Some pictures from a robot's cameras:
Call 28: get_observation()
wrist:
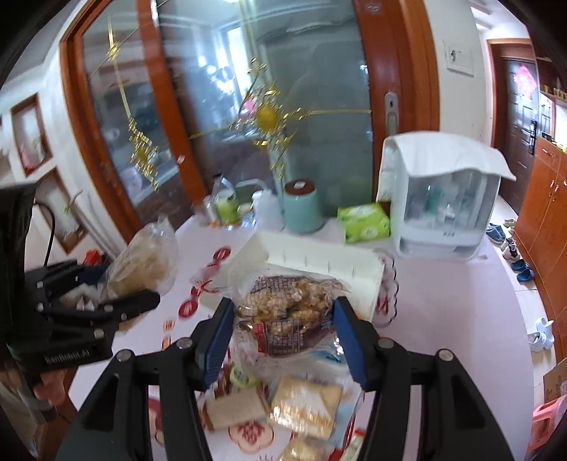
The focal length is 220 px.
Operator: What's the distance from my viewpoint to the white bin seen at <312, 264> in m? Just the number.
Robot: 0.520
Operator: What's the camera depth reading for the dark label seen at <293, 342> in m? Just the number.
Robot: 0.099
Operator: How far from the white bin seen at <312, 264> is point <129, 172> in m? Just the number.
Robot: 1.138
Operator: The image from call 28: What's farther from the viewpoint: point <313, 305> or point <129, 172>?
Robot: point <129, 172>
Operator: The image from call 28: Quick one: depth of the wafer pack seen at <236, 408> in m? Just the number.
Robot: 0.277
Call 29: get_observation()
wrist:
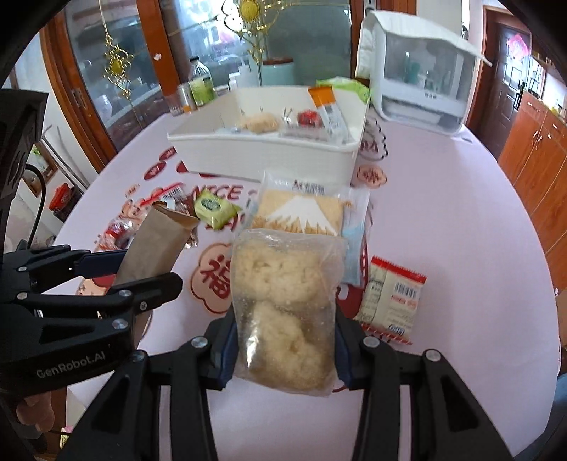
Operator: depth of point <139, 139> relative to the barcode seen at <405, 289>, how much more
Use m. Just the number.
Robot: 0.356
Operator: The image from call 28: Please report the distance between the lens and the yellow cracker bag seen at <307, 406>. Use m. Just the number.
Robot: 0.263
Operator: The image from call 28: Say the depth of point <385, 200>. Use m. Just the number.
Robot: 0.551
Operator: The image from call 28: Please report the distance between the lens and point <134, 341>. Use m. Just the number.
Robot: 0.424
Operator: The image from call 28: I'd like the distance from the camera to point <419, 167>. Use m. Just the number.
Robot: 0.322
